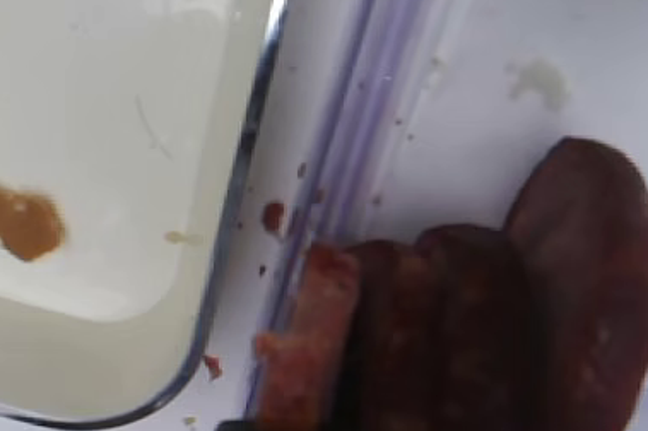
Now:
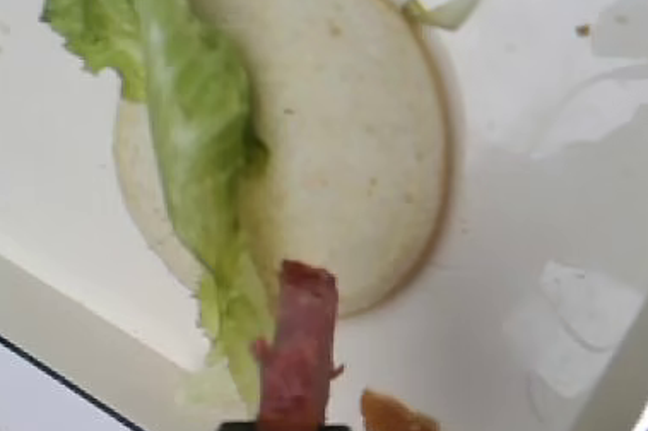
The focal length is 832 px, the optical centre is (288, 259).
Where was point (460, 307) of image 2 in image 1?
[23, 25]
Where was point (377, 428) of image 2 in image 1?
out of view
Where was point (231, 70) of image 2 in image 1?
out of view
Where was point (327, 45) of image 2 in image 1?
out of view
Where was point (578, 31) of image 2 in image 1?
out of view
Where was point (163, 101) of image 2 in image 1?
out of view
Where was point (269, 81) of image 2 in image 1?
out of view
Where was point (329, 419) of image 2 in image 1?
out of view
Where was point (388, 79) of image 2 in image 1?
out of view
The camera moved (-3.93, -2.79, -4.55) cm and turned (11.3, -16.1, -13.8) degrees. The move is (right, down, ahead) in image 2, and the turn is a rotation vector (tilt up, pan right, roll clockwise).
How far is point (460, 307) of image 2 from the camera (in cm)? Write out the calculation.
Match in image 1: (23, 25)
Lens distortion: small
Without the rotation = (23, 25) rotated by (-11.3, 16.1, 13.8) degrees = (308, 175)
Disparity in x = 308 - 460 = -152 px
Pixels from centre = 308 - 288 = 20 px
Depth = (focal length * move right - pixels from centre * move ahead) / disparity = (832 * (-3.93) - 20 * (-4.55)) / (-152) = (-3269.76 - (-91)) / (-152) = -3178.76 / (-152) = 20.9 cm
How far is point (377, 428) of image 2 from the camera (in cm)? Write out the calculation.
Match in image 1: out of view, so can't triangulate
Estimated depth: about 22.8 cm
